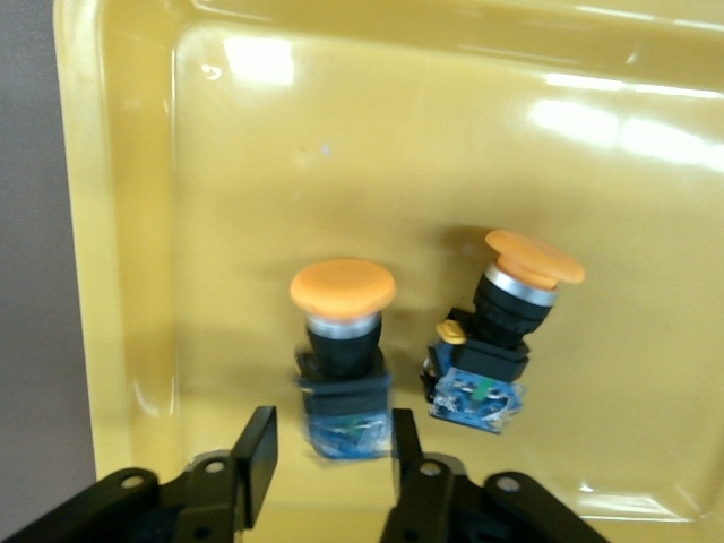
Prompt: Could you tell me whether the orange-yellow button at <343, 289> would fit into a gap 2 cm wide?
Response: Nope

Prompt: What distance separates the orange-yellow button at <343, 289> from the yellow tray at <252, 140>? Answer in a sentence.
Response: The distance of the orange-yellow button at <343, 289> from the yellow tray at <252, 140> is about 6.8 cm.

Prompt: So how far away from us is the orange-yellow button at <343, 289> in this picture? Answer in a sentence.
Response: As far as I can tell, the orange-yellow button at <343, 289> is 17.0 cm from the camera.

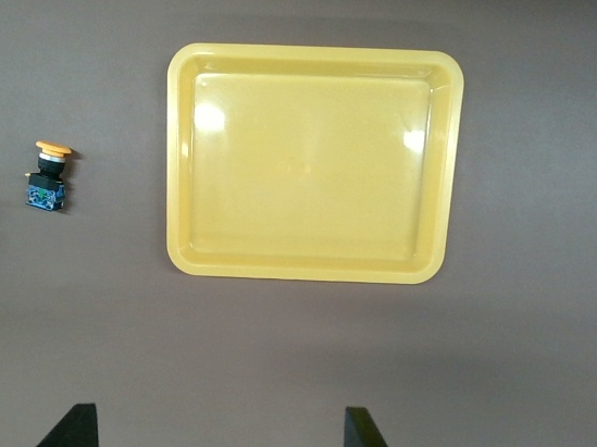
Prompt: Could you tell me whether the yellow tray would fit into a gap 70 cm wide?
Response: Yep

Prompt: So how far away from us is the yellow tray in this picture? Answer in a sentence.
Response: As far as I can tell, the yellow tray is 51.2 cm from the camera.

